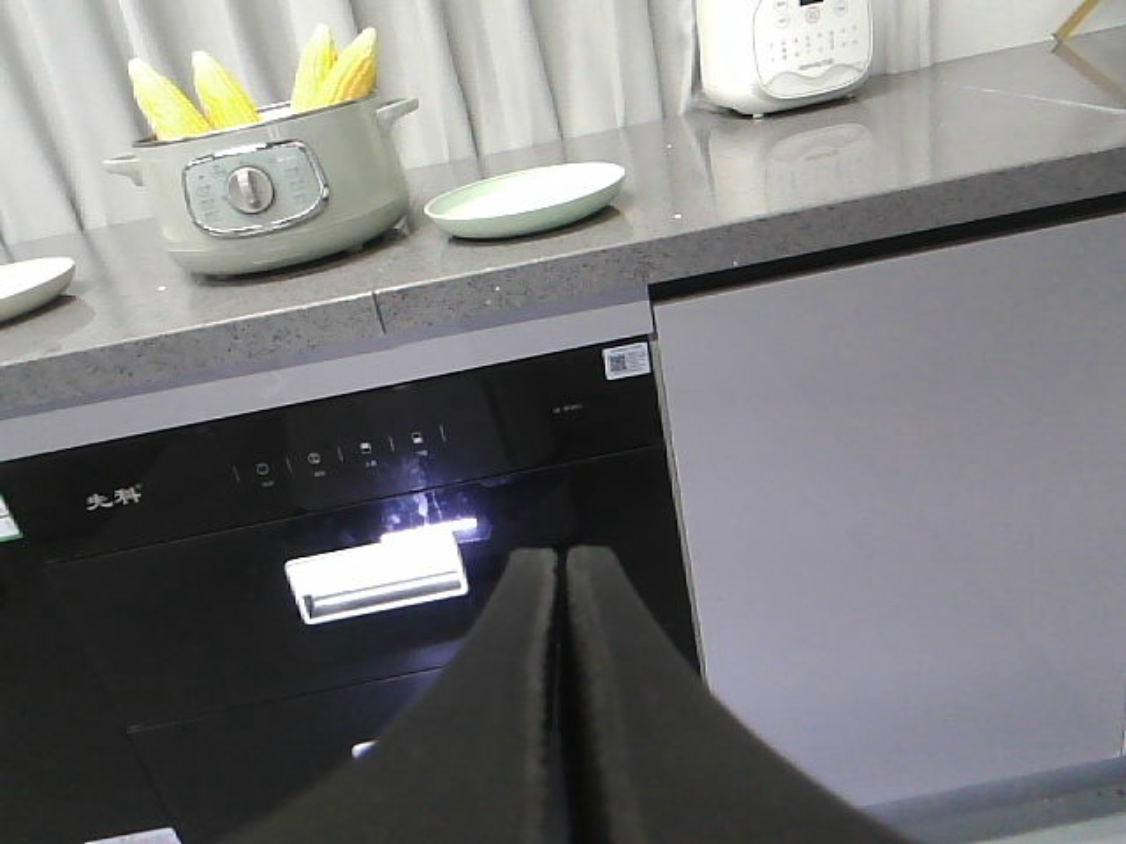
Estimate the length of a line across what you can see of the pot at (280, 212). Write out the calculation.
Actual size ≈ 12.5 cm
Endpoints: (257, 123), (294, 262)
Size in the image = √((294 − 257)² + (262 − 123)²) = 144 px
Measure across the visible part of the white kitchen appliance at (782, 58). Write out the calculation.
Actual size ≈ 22.2 cm
Endpoints: (701, 58), (871, 58)
Size in the image = 871 − 701 = 170 px
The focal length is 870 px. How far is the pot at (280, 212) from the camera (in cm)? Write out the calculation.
Depth = focal length × actual size / size in the image = 870 × 12.5 / 144 = 75.5 cm
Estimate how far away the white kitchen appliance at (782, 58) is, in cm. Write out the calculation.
Depth = focal length × actual size / size in the image = 870 × 22.2 / 170 = 113.6 cm
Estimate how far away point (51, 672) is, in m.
0.877
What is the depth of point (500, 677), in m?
0.084
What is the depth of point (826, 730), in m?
0.987
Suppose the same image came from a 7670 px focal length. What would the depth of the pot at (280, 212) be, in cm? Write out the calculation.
Depth = focal length × actual size / size in the image = 7670 × 12.5 / 144 = 665.8 cm
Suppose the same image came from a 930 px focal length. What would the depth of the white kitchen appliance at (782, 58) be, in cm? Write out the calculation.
Depth = focal length × actual size / size in the image = 930 × 22.2 / 170 = 121.4 cm
